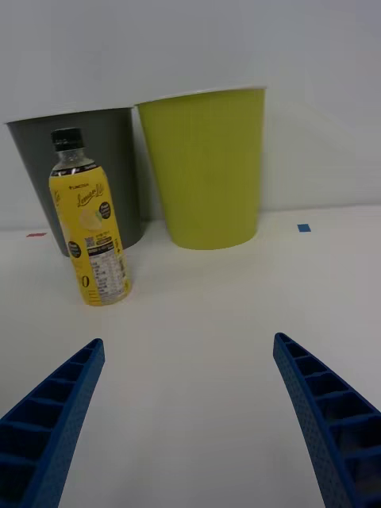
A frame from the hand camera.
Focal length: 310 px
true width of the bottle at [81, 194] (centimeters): 6
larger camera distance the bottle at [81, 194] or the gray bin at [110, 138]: gray bin
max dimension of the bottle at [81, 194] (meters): 0.20
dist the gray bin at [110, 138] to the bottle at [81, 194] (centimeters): 18
